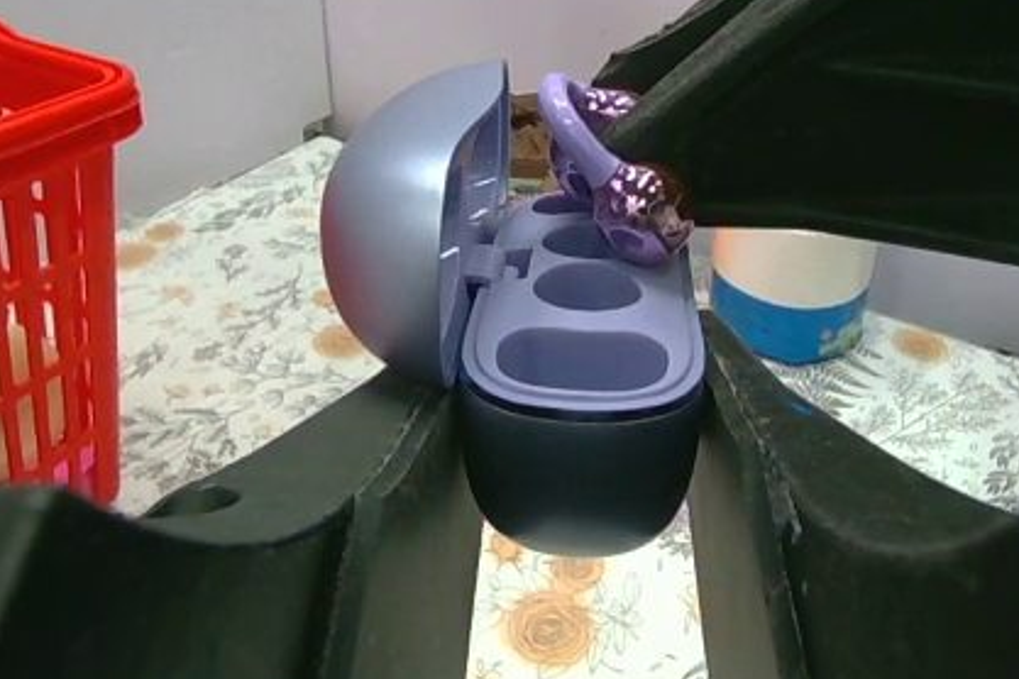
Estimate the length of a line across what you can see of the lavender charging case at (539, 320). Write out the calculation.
Real span ≈ 5.6 cm
Endpoints: (386, 106), (676, 512)
Span in pixels = √((676 − 386)² + (512 − 106)²) = 499 px
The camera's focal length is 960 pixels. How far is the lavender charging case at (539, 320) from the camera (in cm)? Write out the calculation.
Depth = focal length × real span / span in pixels = 960 × 5.6 / 499 = 10.8 cm
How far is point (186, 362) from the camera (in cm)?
61.8
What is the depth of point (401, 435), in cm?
8.6
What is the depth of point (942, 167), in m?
0.124
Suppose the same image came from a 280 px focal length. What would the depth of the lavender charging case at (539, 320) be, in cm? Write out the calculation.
Depth = focal length × real span / span in pixels = 280 × 5.6 / 499 = 3.1 cm
